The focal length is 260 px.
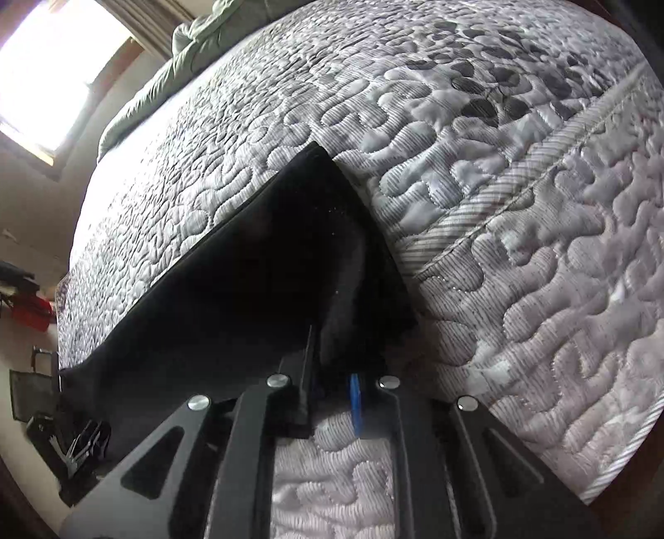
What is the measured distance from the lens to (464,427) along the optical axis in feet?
0.198

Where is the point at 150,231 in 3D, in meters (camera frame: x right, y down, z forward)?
(-0.214, -0.051, 0.241)

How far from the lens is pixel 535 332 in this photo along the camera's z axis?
0.081 meters

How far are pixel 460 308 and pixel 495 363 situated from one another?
3.0 centimetres

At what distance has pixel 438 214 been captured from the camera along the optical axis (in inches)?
4.43

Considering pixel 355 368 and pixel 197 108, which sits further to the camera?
pixel 197 108

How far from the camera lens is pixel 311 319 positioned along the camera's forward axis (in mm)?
130

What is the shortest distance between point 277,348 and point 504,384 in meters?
0.114

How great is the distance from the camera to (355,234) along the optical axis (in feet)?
0.404

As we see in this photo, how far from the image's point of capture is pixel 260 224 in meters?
0.133

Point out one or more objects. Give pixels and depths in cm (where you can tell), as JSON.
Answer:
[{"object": "bright window", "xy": [50, 75]}, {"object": "pants", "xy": [249, 265], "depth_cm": 13.5}, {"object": "floor", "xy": [633, 494]}]

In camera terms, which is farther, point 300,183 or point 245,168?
point 245,168

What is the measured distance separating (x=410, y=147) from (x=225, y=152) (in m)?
0.176

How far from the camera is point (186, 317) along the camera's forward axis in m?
0.141

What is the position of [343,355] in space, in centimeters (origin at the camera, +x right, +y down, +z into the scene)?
(0.4, 3.6, 11.2)

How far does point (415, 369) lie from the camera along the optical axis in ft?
0.338

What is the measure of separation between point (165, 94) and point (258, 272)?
42.48 inches

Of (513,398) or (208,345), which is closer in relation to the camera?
(513,398)
